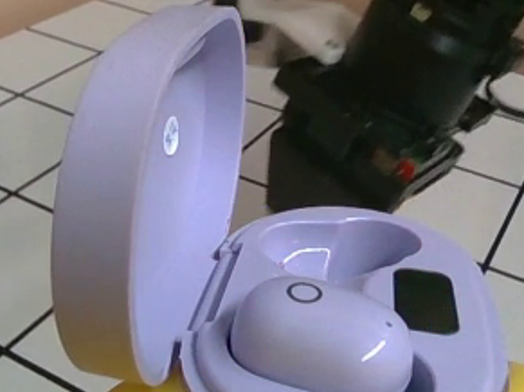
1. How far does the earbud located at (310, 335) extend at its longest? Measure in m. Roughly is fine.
Looks like 0.02 m.
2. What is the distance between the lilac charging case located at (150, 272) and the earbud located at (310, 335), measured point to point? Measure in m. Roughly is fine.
Roughly 0.02 m in a straight line.
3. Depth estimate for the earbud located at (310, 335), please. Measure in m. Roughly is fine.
The earbud located at (310, 335) sits about 0.08 m away.
